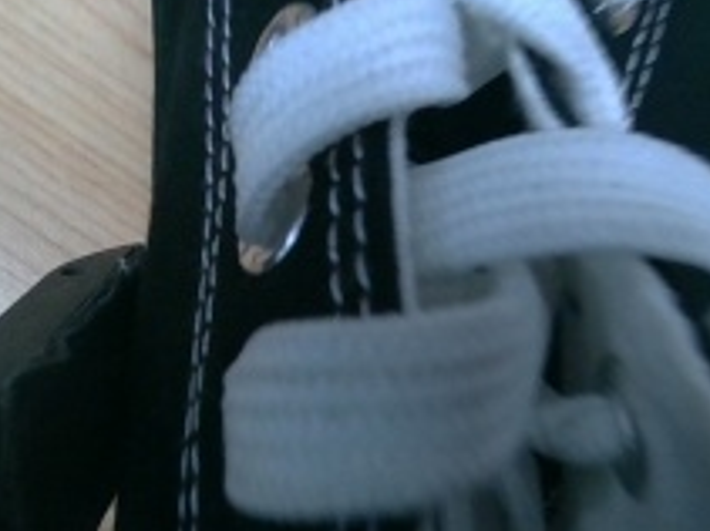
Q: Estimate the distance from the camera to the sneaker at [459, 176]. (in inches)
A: Depth: 2.2 inches.
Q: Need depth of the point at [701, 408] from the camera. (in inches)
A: I'd say 2.1 inches.
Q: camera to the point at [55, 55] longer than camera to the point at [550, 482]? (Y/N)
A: Y
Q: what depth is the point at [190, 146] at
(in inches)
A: Roughly 2.6 inches from the viewpoint.
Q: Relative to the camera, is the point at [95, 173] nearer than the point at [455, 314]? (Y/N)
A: N
